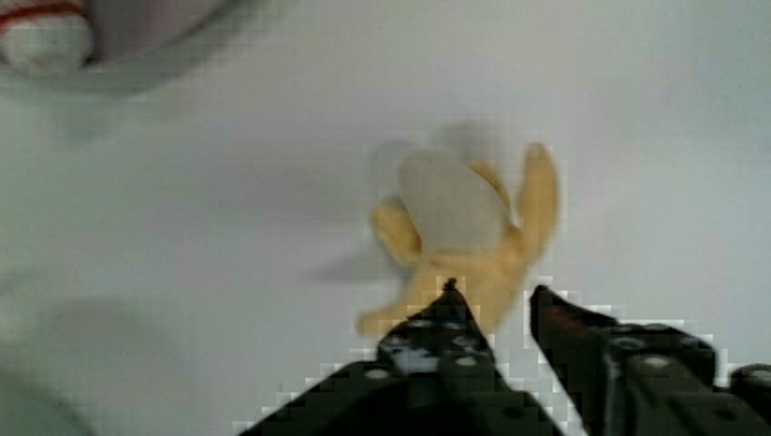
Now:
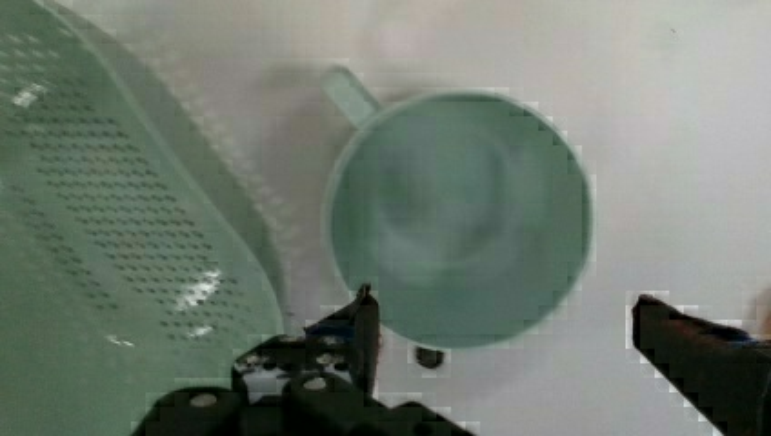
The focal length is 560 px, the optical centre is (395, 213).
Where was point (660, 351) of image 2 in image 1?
on the gripper
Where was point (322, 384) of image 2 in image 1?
on the gripper
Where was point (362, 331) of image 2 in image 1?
on the gripper
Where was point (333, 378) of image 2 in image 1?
on the gripper
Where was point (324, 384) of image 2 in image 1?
on the gripper
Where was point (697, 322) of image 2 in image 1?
on the gripper
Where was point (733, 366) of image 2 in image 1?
on the gripper
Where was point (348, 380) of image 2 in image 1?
on the gripper
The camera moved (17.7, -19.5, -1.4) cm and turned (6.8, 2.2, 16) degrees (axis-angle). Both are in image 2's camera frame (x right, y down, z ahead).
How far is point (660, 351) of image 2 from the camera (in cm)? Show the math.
In image 1: it moves with the camera, so can't triangulate
Depth by eye ≈ 15.3 cm
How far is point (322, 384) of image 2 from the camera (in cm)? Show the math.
In image 1: it moves with the camera, so can't triangulate
Depth by eye ≈ 10.3 cm
